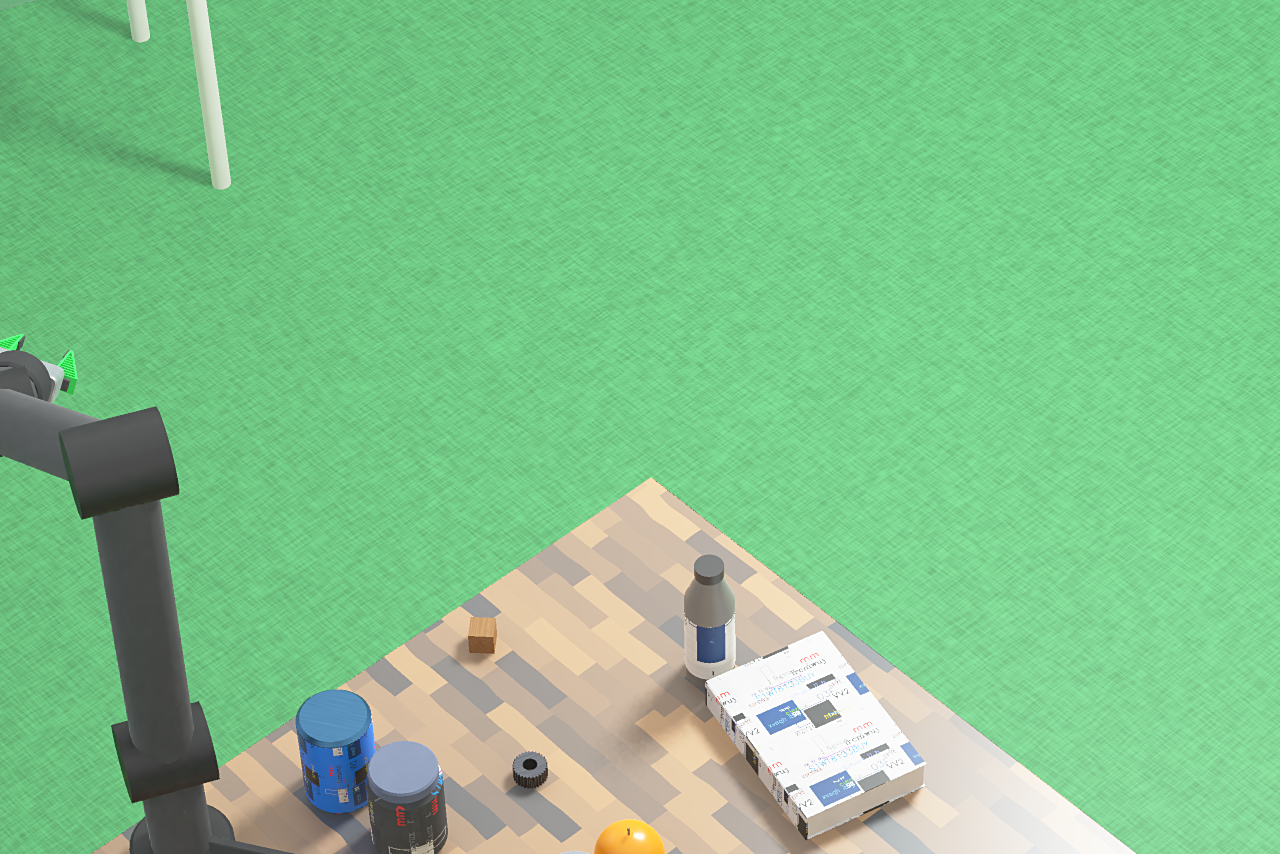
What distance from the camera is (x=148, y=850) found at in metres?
3.387

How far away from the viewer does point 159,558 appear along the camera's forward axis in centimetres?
303.7

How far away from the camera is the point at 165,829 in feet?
10.953

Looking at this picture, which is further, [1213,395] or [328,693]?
[1213,395]

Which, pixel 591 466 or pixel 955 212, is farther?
pixel 955 212

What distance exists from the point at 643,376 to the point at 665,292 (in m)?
0.174

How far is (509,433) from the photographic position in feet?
15.794

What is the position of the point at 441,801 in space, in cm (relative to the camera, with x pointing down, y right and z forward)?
(36.1, -19.1, 337.7)

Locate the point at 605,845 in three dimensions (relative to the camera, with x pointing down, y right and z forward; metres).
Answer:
(0.400, -0.033, 3.354)

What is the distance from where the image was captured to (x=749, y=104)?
17.374 feet

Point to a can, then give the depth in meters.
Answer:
(335, 749), 3.383 meters

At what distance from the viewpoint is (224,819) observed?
341.2 cm

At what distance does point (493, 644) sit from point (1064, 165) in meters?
1.873

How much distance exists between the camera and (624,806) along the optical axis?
3.458 metres

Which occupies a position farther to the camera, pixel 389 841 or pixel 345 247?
pixel 345 247

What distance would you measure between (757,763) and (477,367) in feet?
5.035

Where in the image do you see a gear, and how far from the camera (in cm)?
(527,774), 346.7 cm

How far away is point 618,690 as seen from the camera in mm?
3564

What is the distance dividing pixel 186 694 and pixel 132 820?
117.9 centimetres
